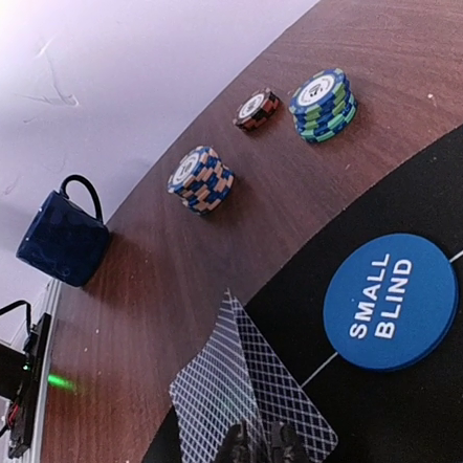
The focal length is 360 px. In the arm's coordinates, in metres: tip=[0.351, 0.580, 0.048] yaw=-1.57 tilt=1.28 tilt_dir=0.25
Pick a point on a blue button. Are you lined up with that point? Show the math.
Blue button: pixel (391, 299)
Going straight down, the gripper lands at: (298, 448)
Error right in the image: about 0.042 m
Error up in the image: about 0.038 m
Image right, in the arm's axes = (cos(yaw), sin(yaw)) = (cos(-1.57), sin(-1.57)) = (0.001, -1.000)
Image up, in the arm's axes = (-sin(yaw), cos(yaw)) = (1.000, 0.001)
Move = error right * image right + error up * image up = 0.042 * (0.001, -1.000) + 0.038 * (1.000, 0.001) = (0.038, -0.042) m
Target = tip + move = (0.351, 0.580) + (0.038, -0.042) = (0.389, 0.538) m
Length of the move = sqrt(0.038^2 + (-0.042)^2) = 0.057 m
Lined up (within 0.02 m)? 0.057 >= 0.02, so no
